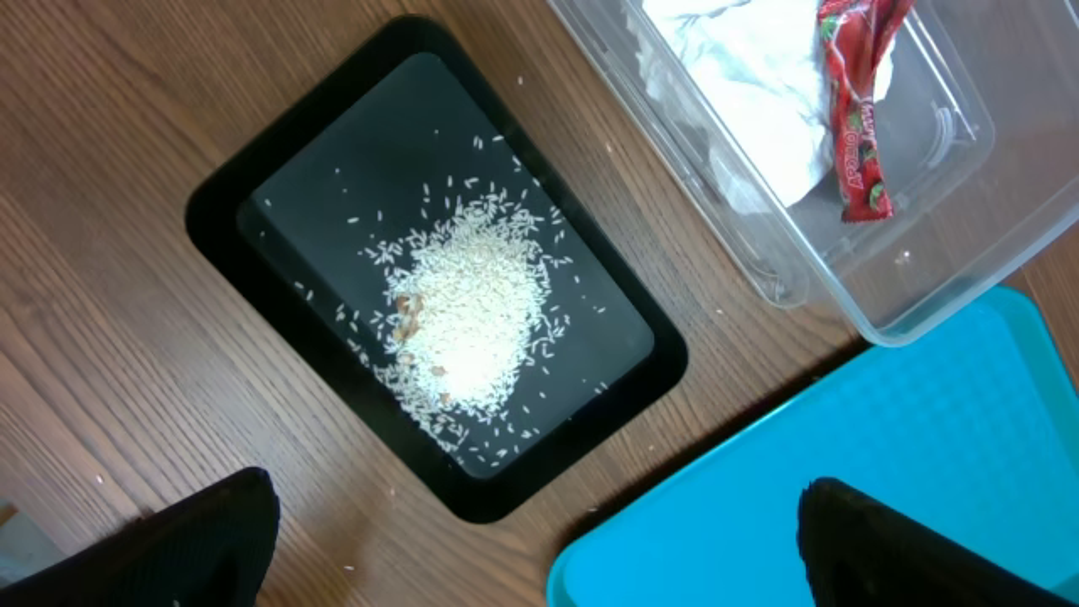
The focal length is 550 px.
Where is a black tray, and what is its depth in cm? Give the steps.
Pixel: (376, 135)
Opposite edges: (295, 108), (588, 450)
Size in the image = √((588 - 295)² + (450 - 108)²) = 450 px
True size ≈ 29.6 cm
Distance from the camera = focal length × true size / size in the image = 550 × 29.6 / 450 = 36.2 cm
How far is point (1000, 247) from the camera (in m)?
0.372
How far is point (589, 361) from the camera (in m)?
0.383
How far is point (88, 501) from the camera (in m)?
0.378
